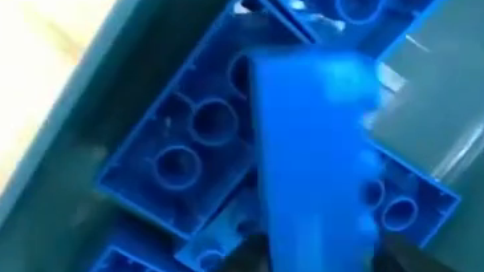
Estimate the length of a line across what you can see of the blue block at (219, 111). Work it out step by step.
Real span: about 6.2 cm
Endpoints: (141, 214), (289, 21)
Span in the image = sqrt((289 - 141)^2 + (214 - 21)^2) = 243 px
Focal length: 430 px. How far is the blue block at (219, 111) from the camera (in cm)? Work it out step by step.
Depth = focal length * real span / span in the image = 430 * 6.2 / 243 = 11.0 cm
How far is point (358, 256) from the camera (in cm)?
9.4
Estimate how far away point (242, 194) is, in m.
0.12
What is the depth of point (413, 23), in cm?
11.3
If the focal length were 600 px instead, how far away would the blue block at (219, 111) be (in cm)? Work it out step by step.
Depth = focal length * real span / span in the image = 600 * 6.2 / 243 = 15.3 cm
